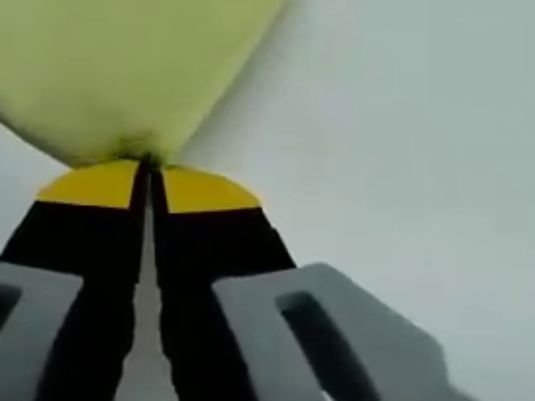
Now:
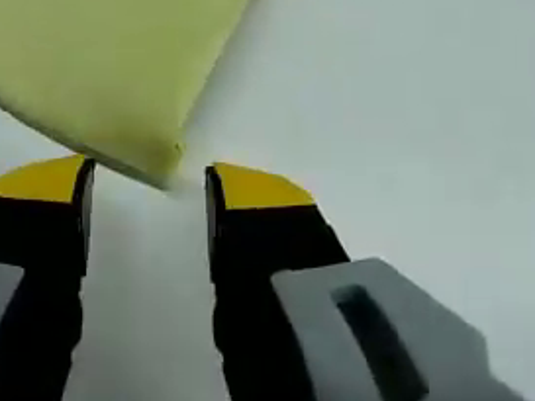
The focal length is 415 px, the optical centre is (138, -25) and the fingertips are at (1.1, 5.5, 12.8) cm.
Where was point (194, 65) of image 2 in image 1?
[208, 83]
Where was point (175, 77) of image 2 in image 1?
[184, 95]
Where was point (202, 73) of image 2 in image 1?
[216, 91]
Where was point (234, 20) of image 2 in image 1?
[254, 40]
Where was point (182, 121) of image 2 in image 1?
[184, 139]
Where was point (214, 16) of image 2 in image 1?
[233, 36]
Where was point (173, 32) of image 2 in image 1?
[187, 48]
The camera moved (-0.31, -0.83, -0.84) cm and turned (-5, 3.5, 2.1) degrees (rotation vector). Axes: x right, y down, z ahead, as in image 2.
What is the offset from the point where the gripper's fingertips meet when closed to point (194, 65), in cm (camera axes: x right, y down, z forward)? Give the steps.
In image 1: (208, 83)
Lens distortion: too large to triangulate
Depth ≈ 15.4 cm
Right of the camera = (x - centre x) * depth / focal length = (194 - 138) * 15.4 / 415 = 2.1 cm
Down from the camera = (y - centre y) * depth / focal length = (65 - (-25)) * 15.4 / 415 = 3.3 cm
Offset = (right, down, depth) - fingertips = (2.1, 3.3, 15.4) - (1.1, 5.5, 12.8) = (1.0, -2.2, 2.6) cm
Would the fingertips close on that exact spot? no
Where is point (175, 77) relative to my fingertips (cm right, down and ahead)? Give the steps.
In image 1: (184, 95)
Lens distortion: too large to triangulate
Depth ≈ 15.2 cm
Right of the camera = (x - centre x) * depth / focal length = (175 - 138) * 15.2 / 415 = 1.4 cm
Down from the camera = (y - centre y) * depth / focal length = (77 - (-25)) * 15.2 / 415 = 3.7 cm
Offset = (right, down, depth) - fingertips = (1.4, 3.7, 15.2) - (1.1, 5.5, 12.8) = (0.3, -1.8, 2.4) cm
Would the fingertips close on that exact spot? no
